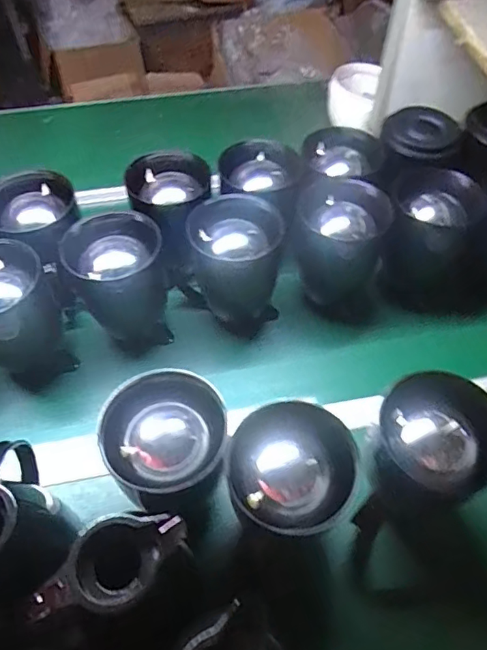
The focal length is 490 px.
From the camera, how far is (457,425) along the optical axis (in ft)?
1.74

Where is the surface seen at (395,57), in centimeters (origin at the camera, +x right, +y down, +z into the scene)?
(26.2, -46.0, 84.4)

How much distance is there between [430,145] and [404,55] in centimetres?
19.8

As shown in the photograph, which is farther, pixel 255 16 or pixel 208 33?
pixel 208 33

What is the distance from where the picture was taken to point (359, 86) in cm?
102.4

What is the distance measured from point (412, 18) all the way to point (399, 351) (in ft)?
1.77

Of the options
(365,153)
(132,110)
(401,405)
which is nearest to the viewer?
(401,405)

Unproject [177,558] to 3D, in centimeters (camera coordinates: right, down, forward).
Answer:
(-7.6, 26.9, 56.4)

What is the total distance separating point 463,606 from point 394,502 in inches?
5.14

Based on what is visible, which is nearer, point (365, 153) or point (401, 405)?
point (401, 405)

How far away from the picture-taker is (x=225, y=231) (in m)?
0.69

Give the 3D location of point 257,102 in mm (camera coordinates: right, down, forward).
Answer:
(30, -481, 1059)

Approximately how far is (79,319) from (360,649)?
0.59m

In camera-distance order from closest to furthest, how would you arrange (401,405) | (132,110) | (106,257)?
(401,405) < (106,257) < (132,110)

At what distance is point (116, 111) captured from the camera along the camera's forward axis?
1012mm

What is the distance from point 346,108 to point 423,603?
2.875 feet

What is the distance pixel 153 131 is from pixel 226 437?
32.05 inches

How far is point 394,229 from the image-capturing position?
682mm

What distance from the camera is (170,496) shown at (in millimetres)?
562

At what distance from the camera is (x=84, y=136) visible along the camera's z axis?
41.70 inches

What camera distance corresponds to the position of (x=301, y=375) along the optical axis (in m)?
0.76

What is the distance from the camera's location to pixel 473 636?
1.796ft

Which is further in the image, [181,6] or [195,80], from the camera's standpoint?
[181,6]
